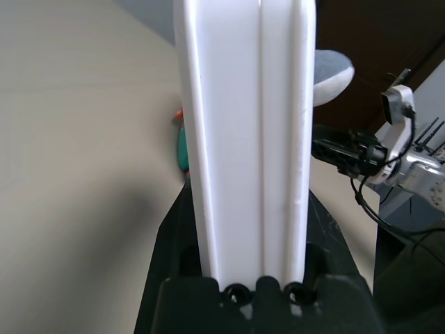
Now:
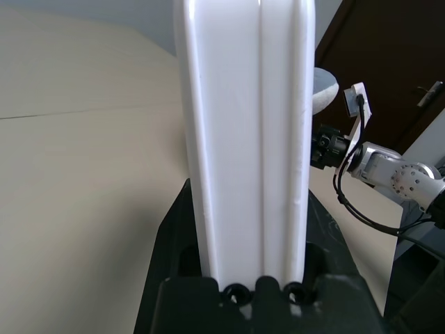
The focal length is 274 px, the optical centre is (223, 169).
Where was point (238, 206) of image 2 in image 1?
moved
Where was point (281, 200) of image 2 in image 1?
moved
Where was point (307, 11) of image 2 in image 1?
on the gripper
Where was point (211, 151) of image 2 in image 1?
moved
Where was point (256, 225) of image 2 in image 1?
moved
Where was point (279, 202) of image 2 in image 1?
moved
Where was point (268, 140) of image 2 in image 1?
moved
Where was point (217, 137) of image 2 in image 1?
moved
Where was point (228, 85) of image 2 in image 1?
moved
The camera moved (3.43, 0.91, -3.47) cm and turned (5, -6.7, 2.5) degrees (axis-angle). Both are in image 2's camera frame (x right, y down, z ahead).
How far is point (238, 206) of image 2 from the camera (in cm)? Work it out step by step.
Match in image 1: it moved, so can't triangulate
Depth by eye ≈ 6.5 cm
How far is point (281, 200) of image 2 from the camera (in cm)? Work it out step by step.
Match in image 1: it moved, so can't triangulate
Depth by eye ≈ 6.4 cm
